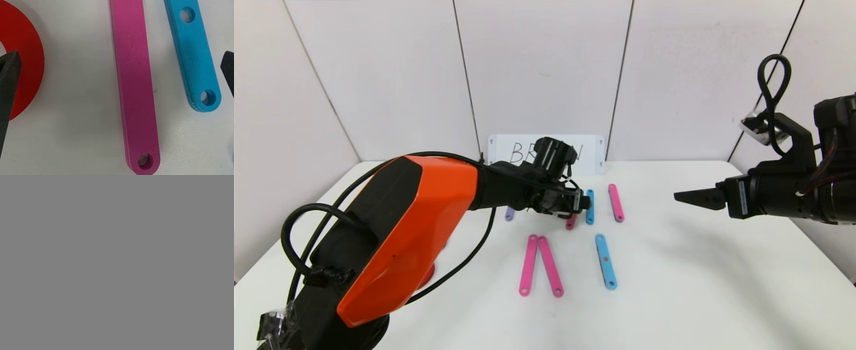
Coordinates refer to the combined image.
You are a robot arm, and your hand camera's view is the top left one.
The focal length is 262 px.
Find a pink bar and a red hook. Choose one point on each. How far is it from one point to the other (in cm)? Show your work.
Pink bar: pixel (133, 60), depth ≈ 14.9 cm
Red hook: pixel (9, 25), depth ≈ 13.5 cm
Offset in the image plane ≈ 6.8 cm
Depth offset = 14.9 - 13.5 = 1.4 cm
Straight-line distance = sqrt(offset in the image plane^2 + depth offset^2) = sqrt(6.8^2 + 1.4^2) = 6.9 cm
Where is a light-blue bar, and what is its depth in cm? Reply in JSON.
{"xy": [185, 21], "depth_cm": 16.4}
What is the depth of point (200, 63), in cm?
15.8
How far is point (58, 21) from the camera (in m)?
0.148
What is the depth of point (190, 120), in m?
0.161
